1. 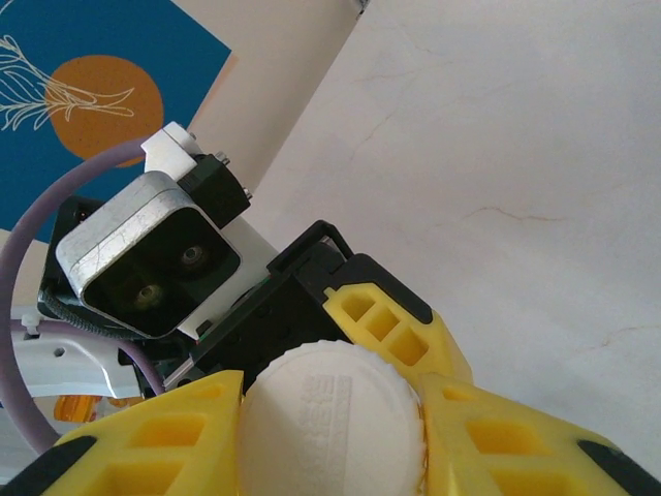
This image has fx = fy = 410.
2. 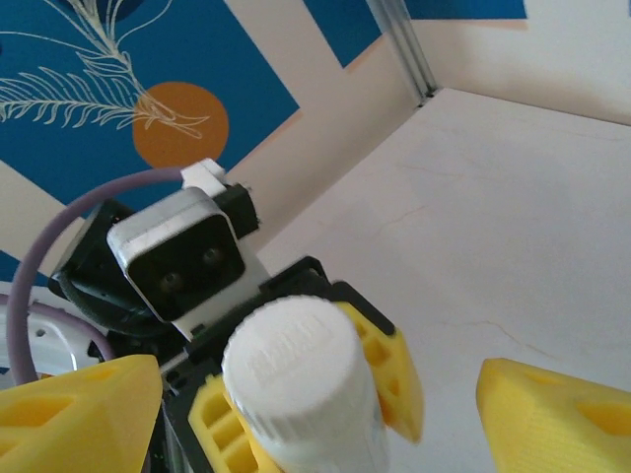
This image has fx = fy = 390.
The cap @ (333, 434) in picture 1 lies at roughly 78 mm from the camera.
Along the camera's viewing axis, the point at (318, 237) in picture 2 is 657 mm out.
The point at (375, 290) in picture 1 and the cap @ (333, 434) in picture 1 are 70 mm apart.
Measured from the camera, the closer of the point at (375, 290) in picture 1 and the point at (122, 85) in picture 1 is the point at (375, 290) in picture 1.
